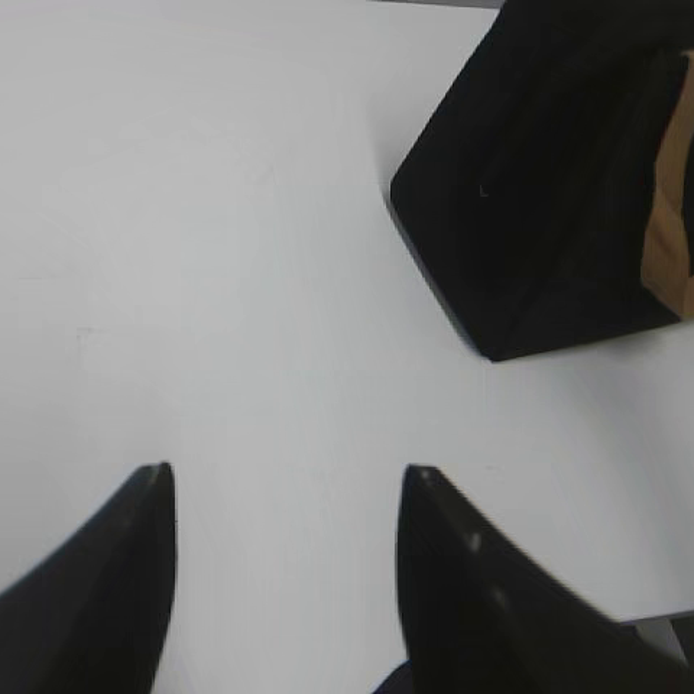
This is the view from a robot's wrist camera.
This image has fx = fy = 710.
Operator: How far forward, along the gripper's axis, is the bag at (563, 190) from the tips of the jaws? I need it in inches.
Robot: 8.5 inches
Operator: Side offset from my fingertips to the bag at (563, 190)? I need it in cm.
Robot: 12.3 centimetres to the right
